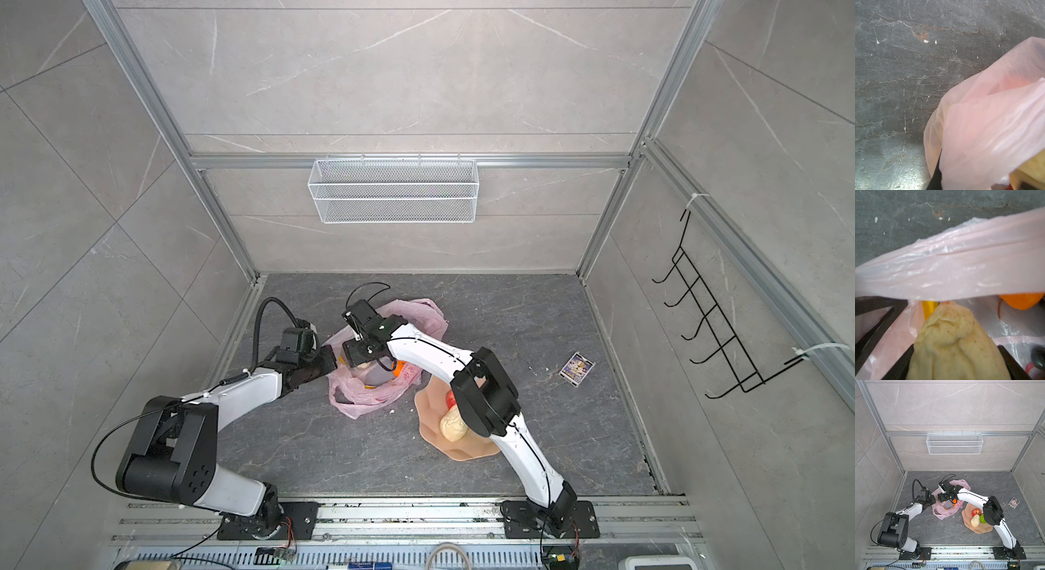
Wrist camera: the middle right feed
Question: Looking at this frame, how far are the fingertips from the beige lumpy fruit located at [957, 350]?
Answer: 1.2 in

